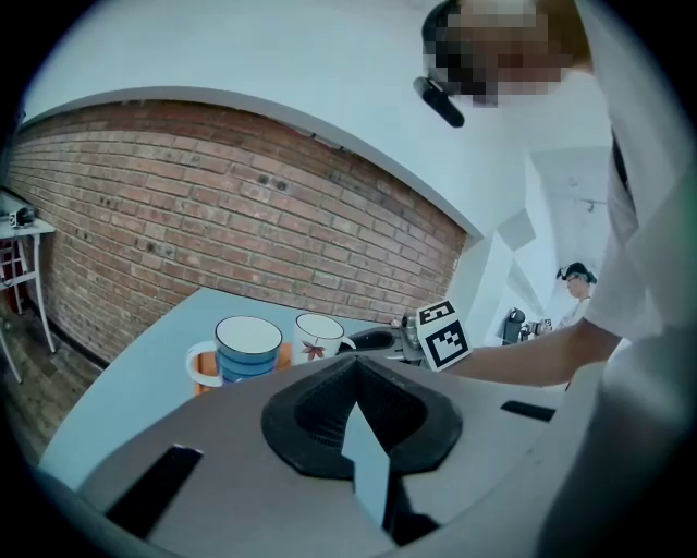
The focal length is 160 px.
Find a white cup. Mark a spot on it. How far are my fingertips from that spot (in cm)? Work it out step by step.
Where the fingertips would meet: pixel (363, 354), depth ≈ 11.0 cm
White cup: pixel (306, 348), depth ≈ 21.1 cm
Forward = object depth - fingertip depth = 21.1 - 11.0 = 10.1 cm
Right of the fingertips ≈ -7.0 cm
Down from the fingertips ≈ 4.3 cm
Total distance = √(forward² + right² + down²) = √(10.1² + (-7.0)² + 4.3²) = 13.0 cm
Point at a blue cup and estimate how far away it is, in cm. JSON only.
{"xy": [245, 346], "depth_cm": 14.3}
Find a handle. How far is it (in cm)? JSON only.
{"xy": [216, 380], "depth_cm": 14.5}
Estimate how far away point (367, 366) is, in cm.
9.4
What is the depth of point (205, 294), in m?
0.450
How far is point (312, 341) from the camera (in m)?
0.210
